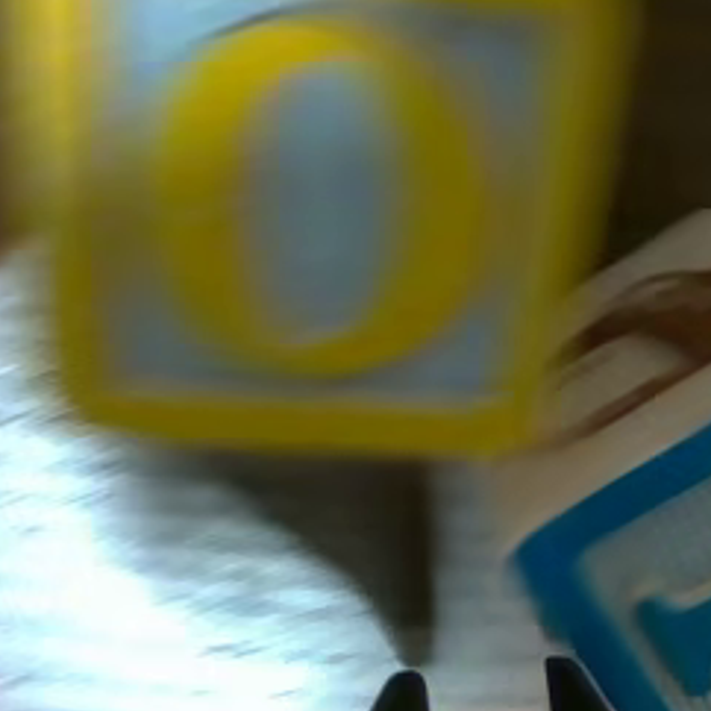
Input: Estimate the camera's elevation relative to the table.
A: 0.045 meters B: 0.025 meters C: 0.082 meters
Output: C
